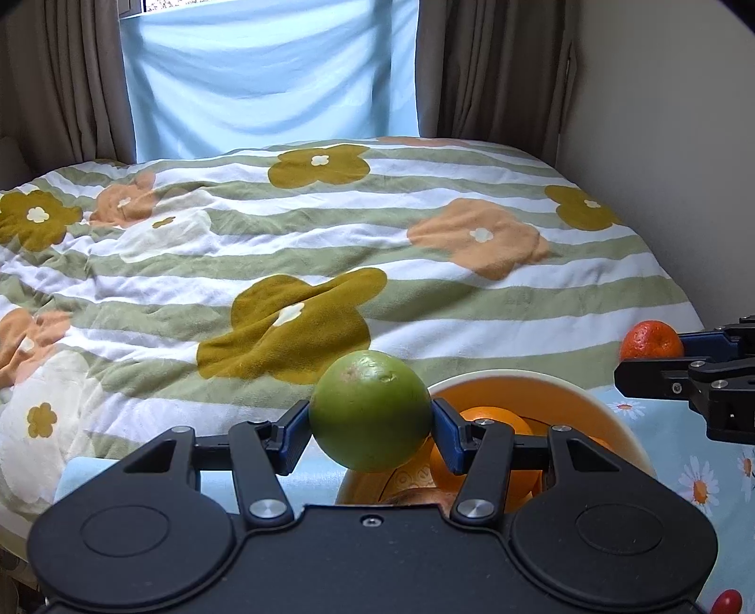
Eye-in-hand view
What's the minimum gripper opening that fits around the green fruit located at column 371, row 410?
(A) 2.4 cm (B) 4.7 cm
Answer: B
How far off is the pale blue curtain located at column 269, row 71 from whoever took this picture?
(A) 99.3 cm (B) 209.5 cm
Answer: A
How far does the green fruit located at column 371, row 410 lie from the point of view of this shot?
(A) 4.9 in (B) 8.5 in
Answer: A
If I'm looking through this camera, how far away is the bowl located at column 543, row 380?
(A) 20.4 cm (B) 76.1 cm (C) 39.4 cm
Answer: A
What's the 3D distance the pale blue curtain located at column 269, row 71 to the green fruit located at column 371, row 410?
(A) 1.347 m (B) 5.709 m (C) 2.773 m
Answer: A
